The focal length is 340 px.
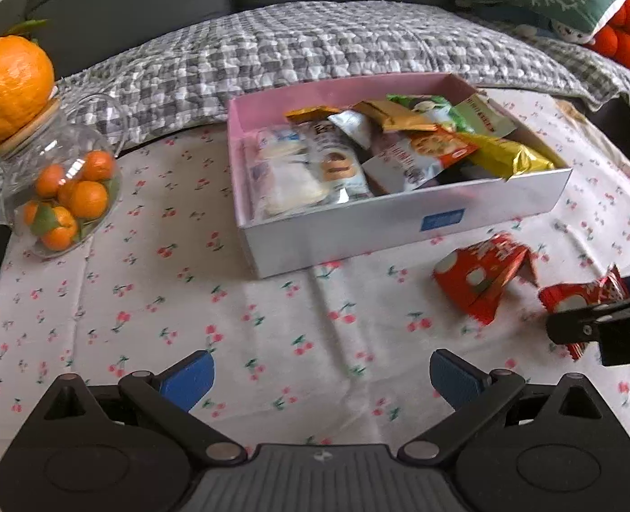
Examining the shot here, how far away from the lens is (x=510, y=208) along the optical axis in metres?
0.213

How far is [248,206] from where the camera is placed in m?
0.199

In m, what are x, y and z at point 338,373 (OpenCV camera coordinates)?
(0.012, 0.061, 0.168)

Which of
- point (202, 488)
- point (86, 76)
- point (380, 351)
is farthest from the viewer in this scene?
point (86, 76)

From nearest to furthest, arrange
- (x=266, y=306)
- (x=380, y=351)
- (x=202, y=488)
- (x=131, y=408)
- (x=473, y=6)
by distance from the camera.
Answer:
(x=202, y=488)
(x=131, y=408)
(x=380, y=351)
(x=266, y=306)
(x=473, y=6)

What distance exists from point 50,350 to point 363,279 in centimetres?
24.0

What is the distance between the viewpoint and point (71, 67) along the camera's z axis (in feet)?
1.885

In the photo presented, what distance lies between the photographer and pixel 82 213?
0.842ft

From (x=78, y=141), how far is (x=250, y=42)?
23.0 centimetres

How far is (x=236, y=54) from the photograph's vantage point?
0.330m

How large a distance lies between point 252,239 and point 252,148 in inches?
4.37

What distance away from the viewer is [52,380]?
175 millimetres

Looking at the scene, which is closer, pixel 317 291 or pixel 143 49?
pixel 317 291

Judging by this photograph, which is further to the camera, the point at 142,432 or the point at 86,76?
the point at 86,76

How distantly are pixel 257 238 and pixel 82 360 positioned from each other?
0.504 feet

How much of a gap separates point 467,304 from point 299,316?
0.313 feet

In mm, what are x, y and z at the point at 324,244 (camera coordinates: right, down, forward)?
(5, -7, 199)

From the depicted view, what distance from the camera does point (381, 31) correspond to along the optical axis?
358 mm

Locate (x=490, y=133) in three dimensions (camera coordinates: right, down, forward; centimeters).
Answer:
(15.2, -10.9, 25.1)

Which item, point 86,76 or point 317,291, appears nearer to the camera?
point 317,291

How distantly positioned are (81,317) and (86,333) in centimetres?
1.8

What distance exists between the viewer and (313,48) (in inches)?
13.35

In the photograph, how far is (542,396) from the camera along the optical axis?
0.073 m
